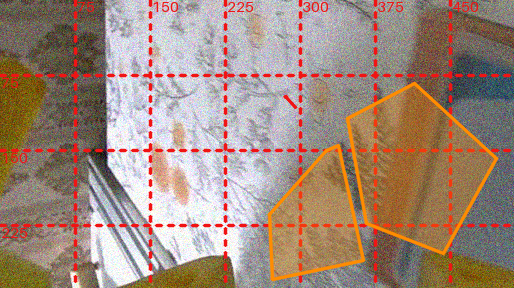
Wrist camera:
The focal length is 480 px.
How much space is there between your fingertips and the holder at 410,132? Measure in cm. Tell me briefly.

The holder at 410,132 is located 8.7 centimetres from the end effector's fingertips.

